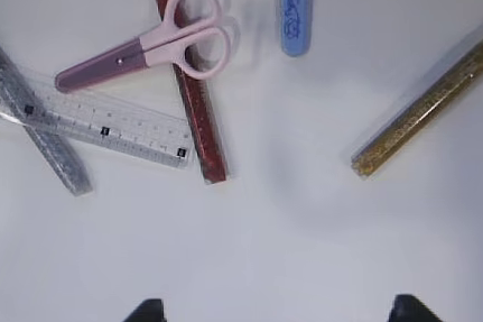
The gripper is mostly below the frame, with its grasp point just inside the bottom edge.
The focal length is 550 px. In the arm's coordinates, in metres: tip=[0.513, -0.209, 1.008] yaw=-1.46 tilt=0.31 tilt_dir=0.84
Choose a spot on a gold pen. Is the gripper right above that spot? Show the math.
Gold pen: at (482, 56)
Going straight down, the gripper lands at: (342, 169)
Error right in the image ≈ 0.075 m
Error up in the image ≈ 0.064 m
Image right, in the arm's axes = (cos(yaw), sin(yaw)) = (cos(-1.46), sin(-1.46)) = (0.111, -0.994)
Image up, in the arm's axes = (-sin(yaw), cos(yaw)) = (0.994, 0.111)
Move = error right · image right + error up · image up = 0.075 · (0.111, -0.994) + 0.064 · (0.994, 0.111) = (0.072, -0.067) m
Goal = tip + move = (0.513, -0.209) + (0.072, -0.067) = (0.585, -0.276) m
Distance to move = √(0.072² + (-0.067)²) = 0.098 m
Lined up (within 0.02 m)? 0.098 ≥ 0.02, so no
